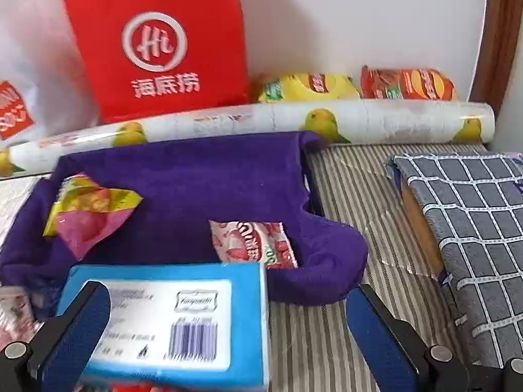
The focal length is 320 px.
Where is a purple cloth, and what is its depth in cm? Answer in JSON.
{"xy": [197, 179], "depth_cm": 38.5}
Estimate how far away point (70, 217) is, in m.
0.29
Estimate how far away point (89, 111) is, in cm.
46.1
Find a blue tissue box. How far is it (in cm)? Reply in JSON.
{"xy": [171, 322], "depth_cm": 19.1}
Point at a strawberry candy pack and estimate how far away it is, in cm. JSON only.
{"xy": [253, 245], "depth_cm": 27.8}
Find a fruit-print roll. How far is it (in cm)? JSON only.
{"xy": [274, 123], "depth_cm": 38.3}
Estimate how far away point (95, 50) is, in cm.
37.0
